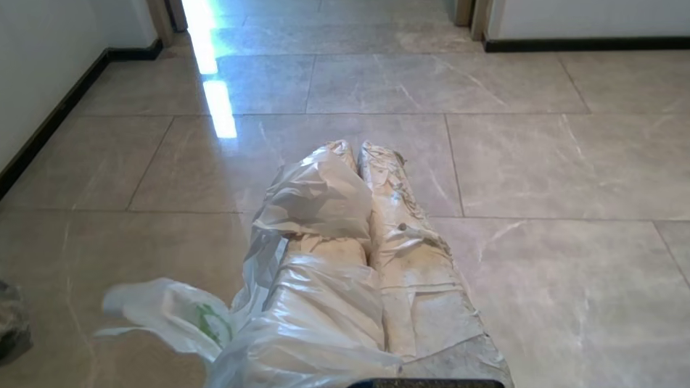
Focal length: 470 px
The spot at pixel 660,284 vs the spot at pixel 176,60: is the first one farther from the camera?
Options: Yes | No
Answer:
No
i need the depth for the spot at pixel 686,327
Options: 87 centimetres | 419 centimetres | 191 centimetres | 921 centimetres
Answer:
87 centimetres
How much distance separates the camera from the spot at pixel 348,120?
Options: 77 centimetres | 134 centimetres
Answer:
134 centimetres
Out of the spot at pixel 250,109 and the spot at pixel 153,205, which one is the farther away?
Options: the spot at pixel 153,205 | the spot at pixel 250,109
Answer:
the spot at pixel 250,109
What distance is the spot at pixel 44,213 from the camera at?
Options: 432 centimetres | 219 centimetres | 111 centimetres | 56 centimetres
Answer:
111 centimetres
